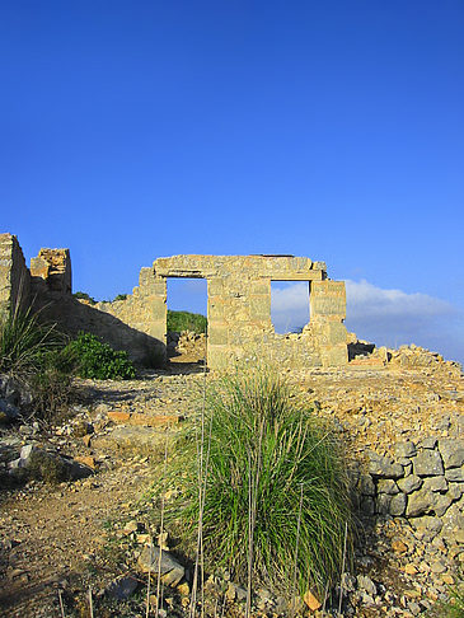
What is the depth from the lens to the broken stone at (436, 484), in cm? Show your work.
Edge pixels: (422, 486), (447, 484)
Physical span across the view ≈ 24.7 cm
Span in pixels = √((447 - 422)² + (486 - 484)²) = 25 px
Focal length ≈ 550 px
Distance = focal length × physical span / span in pixels = 550 × 24.7 / 25 = 543.4 cm
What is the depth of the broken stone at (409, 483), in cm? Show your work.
Edge pixels: (399, 489), (421, 479)
Physical span across the view ≈ 23.1 cm
Span in pixels = √((421 - 399)² + (489 - 479)²) = 24 px
Distance = focal length × physical span / span in pixels = 550 × 23.1 / 24 = 529.4 cm
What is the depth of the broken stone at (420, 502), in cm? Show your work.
Edge pixels: (407, 500), (434, 500)
Physical span across the view ≈ 26.1 cm
Span in pixels = 434 - 407 = 27 px
Distance = focal length × physical span / span in pixels = 550 × 26.1 / 27 = 531.7 cm
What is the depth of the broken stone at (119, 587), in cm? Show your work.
Edge pixels: (105, 596), (138, 580)
Physical span across the view ≈ 21.3 cm
Span in pixels = √((138 - 105)² + (596 - 580)²) = 37 px
Distance = focal length × physical span / span in pixels = 550 × 21.3 / 37 = 316.6 cm
